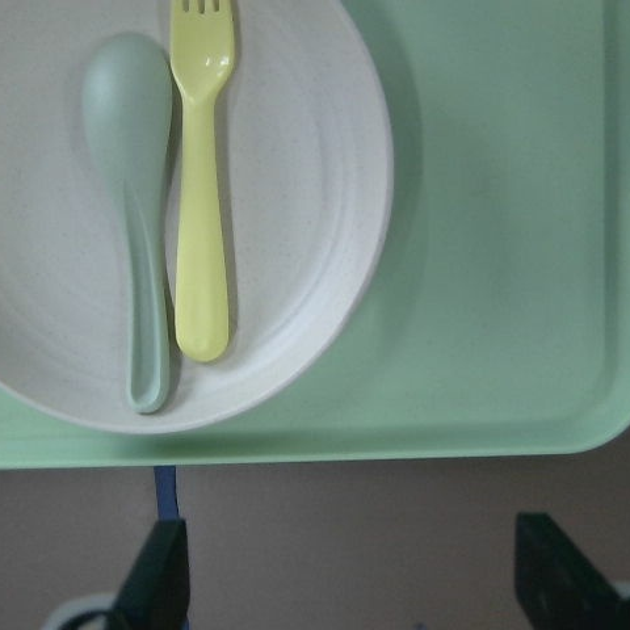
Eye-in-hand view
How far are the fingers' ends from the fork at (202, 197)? About 14.5 cm
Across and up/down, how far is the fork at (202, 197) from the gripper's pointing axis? 5.3 cm to the left and 9.6 cm up
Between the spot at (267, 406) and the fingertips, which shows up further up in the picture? The spot at (267, 406)
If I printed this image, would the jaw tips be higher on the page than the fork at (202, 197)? No
